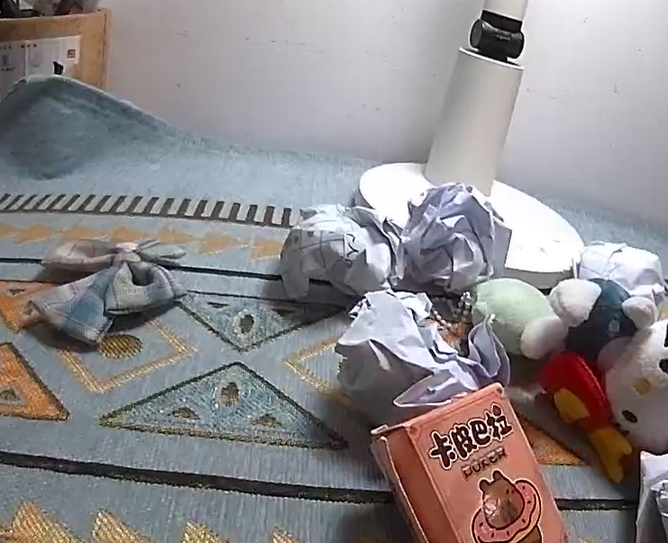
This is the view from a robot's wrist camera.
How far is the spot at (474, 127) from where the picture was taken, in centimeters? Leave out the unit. 35.1
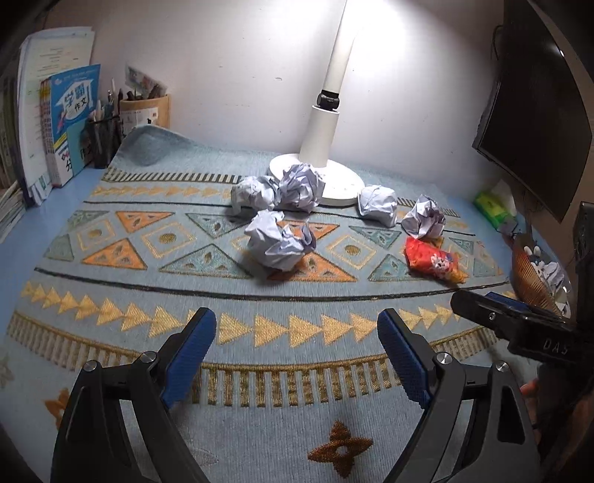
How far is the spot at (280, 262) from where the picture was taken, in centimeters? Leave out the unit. 18.2
